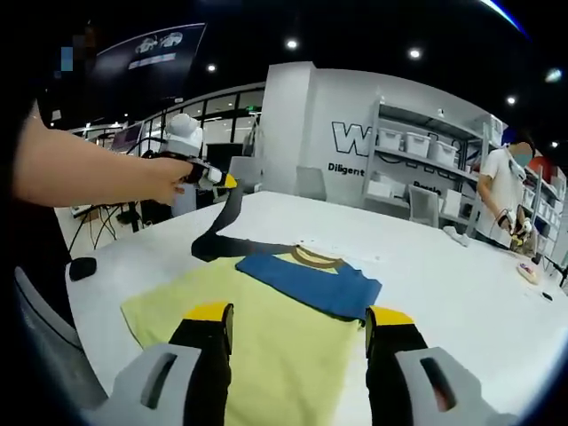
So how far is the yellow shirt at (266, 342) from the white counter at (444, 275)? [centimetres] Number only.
52.0
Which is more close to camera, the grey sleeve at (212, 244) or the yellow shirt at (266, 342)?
yellow shirt
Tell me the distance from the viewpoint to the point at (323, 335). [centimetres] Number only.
23.7
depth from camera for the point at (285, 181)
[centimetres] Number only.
258.9
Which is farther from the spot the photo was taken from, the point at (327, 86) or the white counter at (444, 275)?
point at (327, 86)
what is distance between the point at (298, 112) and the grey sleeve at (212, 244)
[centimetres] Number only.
242.6
